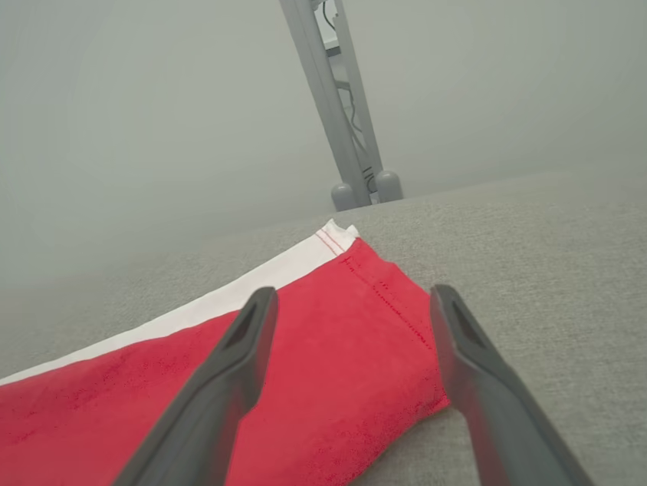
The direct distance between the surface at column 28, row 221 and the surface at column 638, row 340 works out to 38.8 inches.
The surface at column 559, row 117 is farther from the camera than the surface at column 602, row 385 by 15.1 inches.
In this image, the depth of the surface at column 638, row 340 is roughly 5.8 inches.
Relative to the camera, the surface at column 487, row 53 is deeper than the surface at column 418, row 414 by 13.7 inches.
